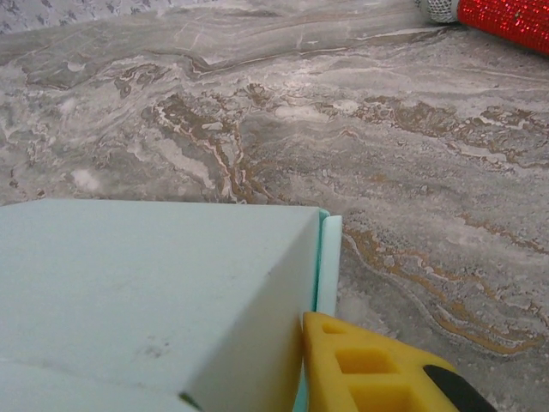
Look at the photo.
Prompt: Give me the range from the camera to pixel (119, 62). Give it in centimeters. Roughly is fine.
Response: approximately 33 centimeters

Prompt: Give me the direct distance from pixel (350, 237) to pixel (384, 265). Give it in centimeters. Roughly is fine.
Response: approximately 2 centimeters

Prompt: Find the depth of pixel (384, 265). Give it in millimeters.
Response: approximately 154 millimeters

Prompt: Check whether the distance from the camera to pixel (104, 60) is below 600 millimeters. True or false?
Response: true

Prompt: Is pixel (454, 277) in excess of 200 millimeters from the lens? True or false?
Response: false

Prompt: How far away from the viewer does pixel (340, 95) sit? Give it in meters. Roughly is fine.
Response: approximately 0.23 meters

